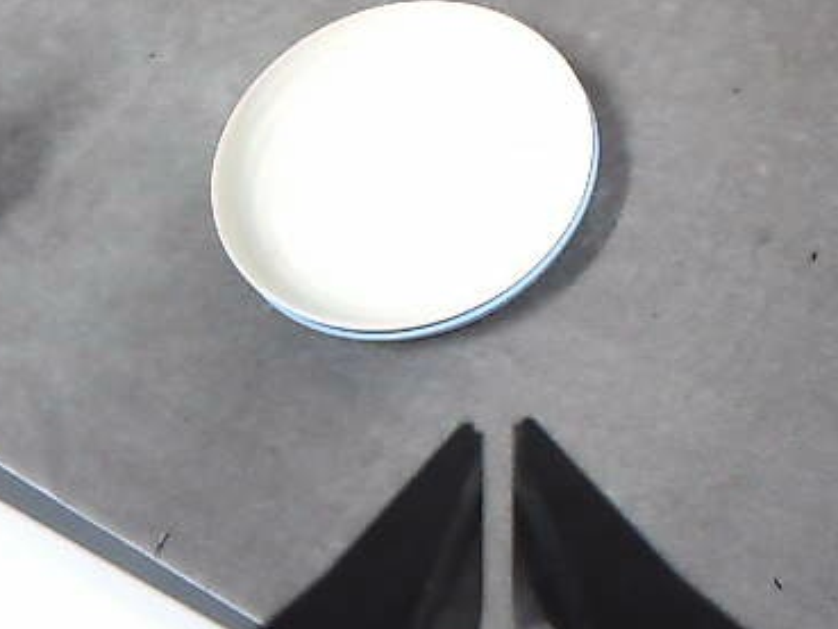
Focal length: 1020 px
### Quick one: is the blue plate at 532,275 under 10 cm wide?
No.

### Quick one: is the white plate at 405,166 under 40 cm wide?
Yes.

### Kindly provide the distance between the white plate at 405,166 and the blue plate at 532,275. Answer in cm. Just the number.
10.8

### Quick one: depth of the blue plate at 532,275? Answer in cm. Just the number.
48.5

